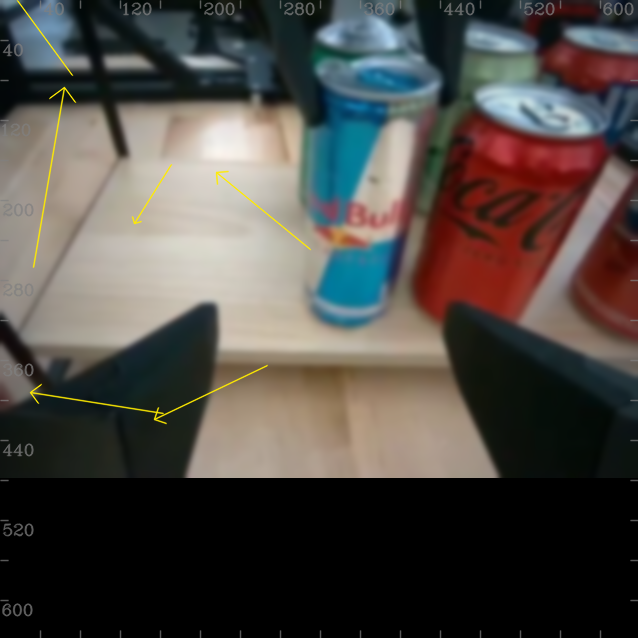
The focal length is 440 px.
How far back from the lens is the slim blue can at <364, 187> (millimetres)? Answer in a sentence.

The estimated depth of the slim blue can at <364, 187> from the camera is 187 millimeters.

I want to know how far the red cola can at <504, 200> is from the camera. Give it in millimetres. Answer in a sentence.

The distance from the camera to the red cola can at <504, 200> is 190 millimeters.

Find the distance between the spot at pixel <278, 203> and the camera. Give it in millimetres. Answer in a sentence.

The distance between the lens and the spot at pixel <278, 203> is 331 millimeters.

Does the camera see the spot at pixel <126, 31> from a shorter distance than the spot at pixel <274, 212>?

Nope.

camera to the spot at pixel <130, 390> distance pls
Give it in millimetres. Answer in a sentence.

The camera sees the spot at pixel <130, 390> at a depth of 62 millimeters.

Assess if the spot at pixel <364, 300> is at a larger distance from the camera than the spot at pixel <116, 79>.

Nope.

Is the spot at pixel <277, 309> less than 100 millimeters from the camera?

Nope.

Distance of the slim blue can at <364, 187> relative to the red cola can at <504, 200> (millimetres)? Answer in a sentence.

The actual distance between the red cola can at <504, 200> and the slim blue can at <364, 187> is close to 60 millimeters.

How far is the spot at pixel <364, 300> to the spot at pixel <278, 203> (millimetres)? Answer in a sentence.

The Euclidean distance from the spot at pixel <364, 300> to the spot at pixel <278, 203> measures 125 millimeters.

